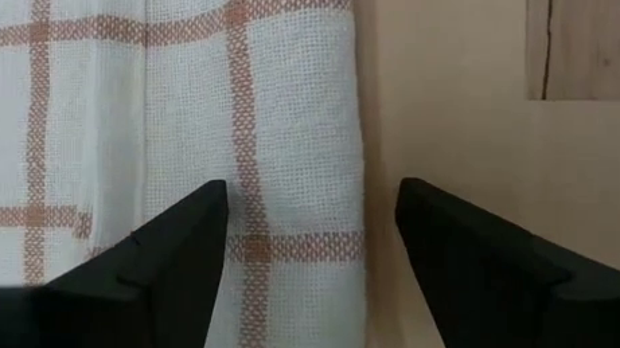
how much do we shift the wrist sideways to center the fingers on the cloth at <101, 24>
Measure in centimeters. left 5.9 cm
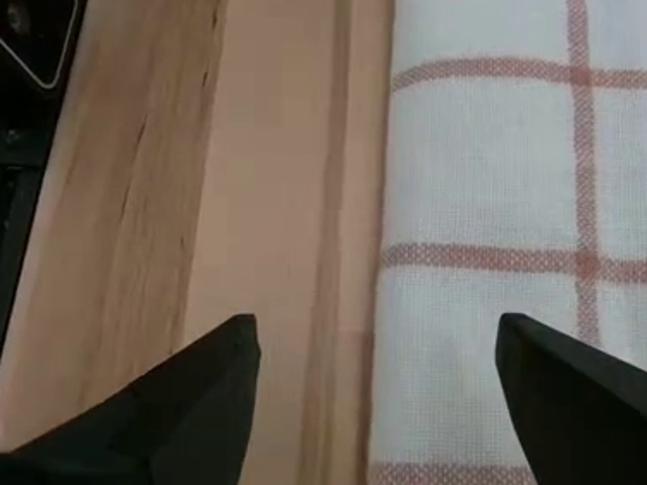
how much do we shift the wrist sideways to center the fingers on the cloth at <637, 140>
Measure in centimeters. right 8.1 cm
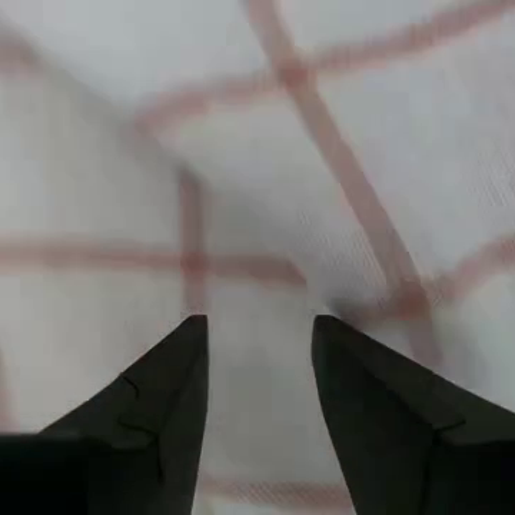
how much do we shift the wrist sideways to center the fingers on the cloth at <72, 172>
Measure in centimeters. left 5.4 cm
